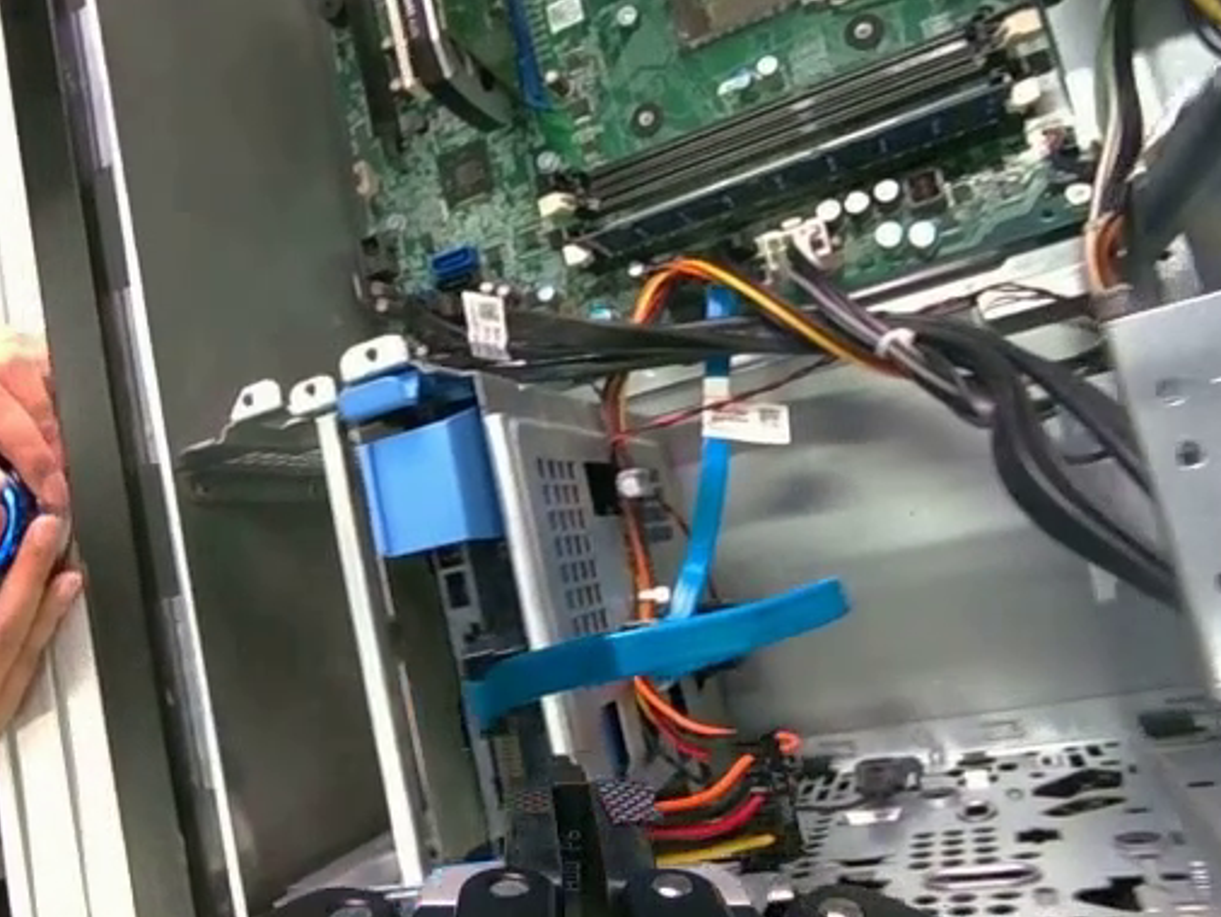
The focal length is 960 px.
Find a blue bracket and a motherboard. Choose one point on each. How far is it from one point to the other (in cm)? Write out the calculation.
Blue bracket: pixel (676, 647), depth ≈ 16.5 cm
Motherboard: pixel (611, 71), depth ≈ 35.0 cm
Gap across the image ≈ 17.5 cm
Depth gap = 35.0 - 16.5 = 18.5 cm
Total distance = √(gap across the image² + depth gap²) = √(17.5² + 18.5²) = 25.5 cm
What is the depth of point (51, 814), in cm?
48.6
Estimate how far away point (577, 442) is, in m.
0.27
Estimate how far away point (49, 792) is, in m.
0.49
